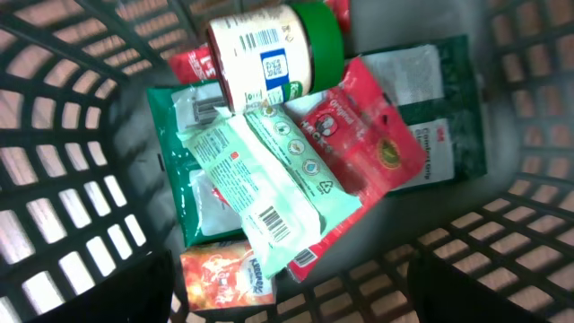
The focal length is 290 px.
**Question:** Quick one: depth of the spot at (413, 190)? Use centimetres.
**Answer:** 28.4 centimetres

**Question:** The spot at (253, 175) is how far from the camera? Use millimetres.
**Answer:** 210 millimetres

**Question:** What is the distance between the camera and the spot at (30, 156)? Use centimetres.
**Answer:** 16.6 centimetres

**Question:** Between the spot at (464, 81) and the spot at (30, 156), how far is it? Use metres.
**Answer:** 0.343 metres

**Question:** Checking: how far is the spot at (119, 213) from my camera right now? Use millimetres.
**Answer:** 223 millimetres

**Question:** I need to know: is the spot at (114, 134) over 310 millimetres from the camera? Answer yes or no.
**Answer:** No

